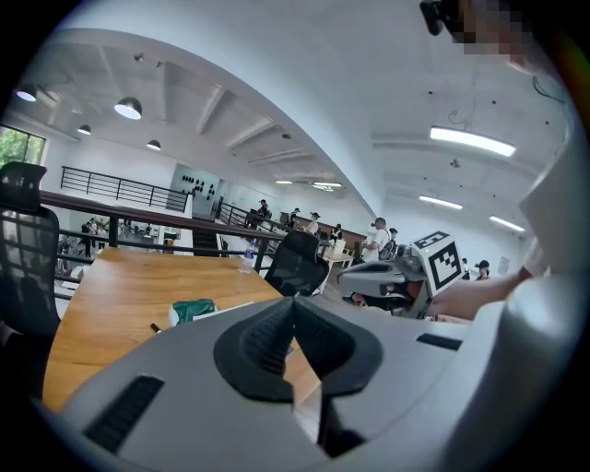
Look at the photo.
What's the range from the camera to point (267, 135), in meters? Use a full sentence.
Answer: The z-distance from the camera to point (267, 135) is 3.849m.
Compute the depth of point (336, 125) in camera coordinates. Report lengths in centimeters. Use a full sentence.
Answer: Looking through the camera, point (336, 125) is about 176.7cm away.
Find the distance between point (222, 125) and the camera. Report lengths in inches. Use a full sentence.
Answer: The distance from the camera to point (222, 125) is 147.0in.
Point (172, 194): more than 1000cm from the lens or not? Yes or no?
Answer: No
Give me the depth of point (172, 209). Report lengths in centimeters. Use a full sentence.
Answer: Point (172, 209) sits 445.3cm from the camera.
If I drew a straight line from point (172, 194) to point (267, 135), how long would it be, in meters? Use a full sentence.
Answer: The Euclidean distance from point (172, 194) to point (267, 135) measures 4.314m.
